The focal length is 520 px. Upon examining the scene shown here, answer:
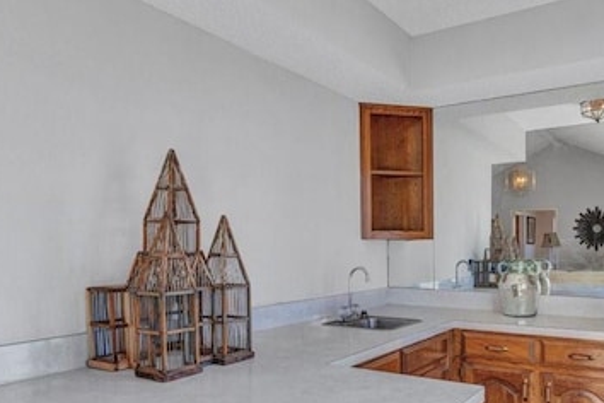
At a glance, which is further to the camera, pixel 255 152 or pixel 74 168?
pixel 255 152

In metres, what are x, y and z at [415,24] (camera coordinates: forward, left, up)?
(2.93, -0.64, 0.96)

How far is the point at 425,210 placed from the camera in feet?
10.8

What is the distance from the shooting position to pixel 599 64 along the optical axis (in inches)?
98.1

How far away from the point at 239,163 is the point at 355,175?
3.25ft

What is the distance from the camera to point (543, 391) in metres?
2.37

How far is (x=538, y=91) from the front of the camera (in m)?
2.98

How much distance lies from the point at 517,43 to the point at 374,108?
0.95 m

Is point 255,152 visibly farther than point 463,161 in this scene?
No

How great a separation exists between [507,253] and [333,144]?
1263 mm

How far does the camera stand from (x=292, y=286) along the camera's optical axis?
2.70 meters

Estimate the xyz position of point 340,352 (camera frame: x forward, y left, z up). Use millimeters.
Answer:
(1963, -151, -585)

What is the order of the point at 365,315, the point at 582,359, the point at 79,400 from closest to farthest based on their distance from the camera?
the point at 79,400 < the point at 582,359 < the point at 365,315

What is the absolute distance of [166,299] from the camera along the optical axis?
1723 mm

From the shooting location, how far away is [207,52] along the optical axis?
7.73 feet

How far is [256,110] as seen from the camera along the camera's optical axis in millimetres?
2589

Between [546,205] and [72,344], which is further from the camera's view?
[546,205]

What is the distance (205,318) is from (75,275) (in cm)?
45

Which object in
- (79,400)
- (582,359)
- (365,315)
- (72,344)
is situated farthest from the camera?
(365,315)

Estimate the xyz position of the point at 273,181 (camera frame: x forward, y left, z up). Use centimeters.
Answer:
(265, 13, 9)

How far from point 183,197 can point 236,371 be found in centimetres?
71

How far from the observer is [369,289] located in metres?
3.27

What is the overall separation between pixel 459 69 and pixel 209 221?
1610 millimetres
